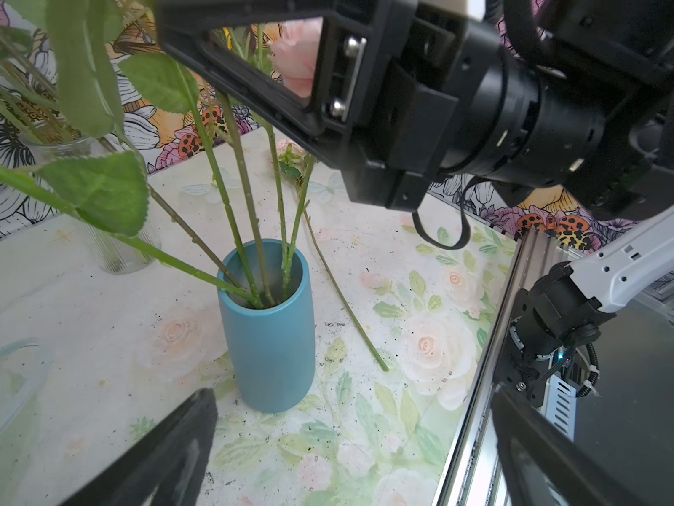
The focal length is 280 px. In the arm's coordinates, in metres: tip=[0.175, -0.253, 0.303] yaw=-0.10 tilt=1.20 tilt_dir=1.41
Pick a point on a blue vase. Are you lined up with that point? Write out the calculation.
Blue vase: pixel (271, 336)
Going straight down, the gripper lands at: (312, 483)
Error right in the picture: about -0.050 m
Error up in the picture: about 0.073 m
Picture right, in the arm's axes = (cos(yaw), sin(yaw)) = (cos(-0.10), sin(-0.10)) = (0.995, -0.100)
Picture up, in the arm's axes = (-sin(yaw), cos(yaw)) = (0.100, 0.995)
Move = error right * picture right + error up * picture up = -0.050 * (0.995, -0.100) + 0.073 * (0.100, 0.995) = (-0.042, 0.078) m
Goal = tip + move = (0.175, -0.253) + (-0.042, 0.078) = (0.133, -0.175) m
Distance to move = sqrt((-0.042)^2 + 0.078^2) = 0.089 m
Lined up (within 0.02 m)? 0.089 >= 0.02, so no
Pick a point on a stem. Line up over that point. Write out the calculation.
Stem: pixel (349, 310)
Going straight down, the gripper lands at: (312, 483)
Error right in the picture: about 0.038 m
Error up in the picture: about 0.205 m
Picture right, in the arm's axes = (cos(yaw), sin(yaw)) = (cos(-0.10), sin(-0.10)) = (0.995, -0.100)
Picture up, in the arm's axes = (-sin(yaw), cos(yaw)) = (0.100, 0.995)
Move = error right * picture right + error up * picture up = 0.038 * (0.995, -0.100) + 0.205 * (0.100, 0.995) = (0.058, 0.200) m
Goal = tip + move = (0.175, -0.253) + (0.058, 0.200) = (0.233, -0.053) m
Distance to move = sqrt(0.058^2 + 0.200^2) = 0.208 m
Lined up before moving (within 0.02 m)? 0.208 >= 0.02, so no
